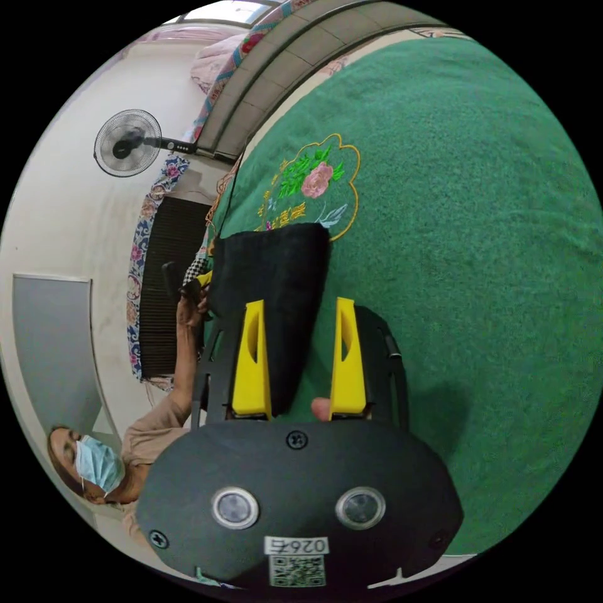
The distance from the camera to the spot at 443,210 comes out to 9.4 cm.
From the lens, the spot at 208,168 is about 113.9 cm away.
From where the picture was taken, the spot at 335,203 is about 18.4 cm away.
